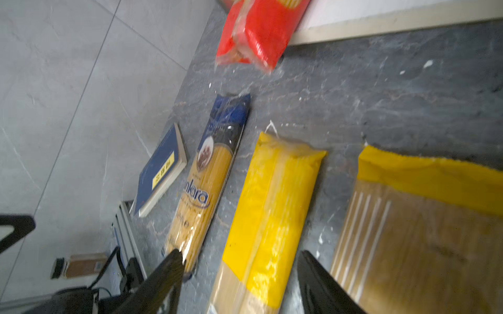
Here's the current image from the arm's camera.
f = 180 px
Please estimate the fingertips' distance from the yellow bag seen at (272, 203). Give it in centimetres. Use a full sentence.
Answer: Distance from the claw tips to the yellow bag seen at (272, 203) is estimated at 9.4 centimeters.
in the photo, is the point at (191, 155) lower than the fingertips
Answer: No.
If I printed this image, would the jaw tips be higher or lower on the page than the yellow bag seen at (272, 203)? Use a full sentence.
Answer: In the image, the jaw tips appear lower than the yellow bag seen at (272, 203).
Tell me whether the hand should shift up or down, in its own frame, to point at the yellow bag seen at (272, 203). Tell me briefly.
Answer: Shift down.
